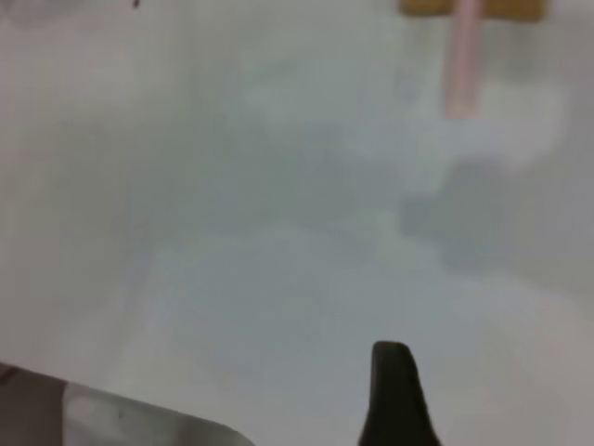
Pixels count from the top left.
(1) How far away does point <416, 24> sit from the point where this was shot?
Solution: About 29.2cm.
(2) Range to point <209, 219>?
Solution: About 33.9cm.
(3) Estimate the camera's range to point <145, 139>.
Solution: About 34.0cm.
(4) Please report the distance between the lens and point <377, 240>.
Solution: About 31.5cm.
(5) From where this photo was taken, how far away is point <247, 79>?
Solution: About 31.9cm.
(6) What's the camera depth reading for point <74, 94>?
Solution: About 34.6cm.
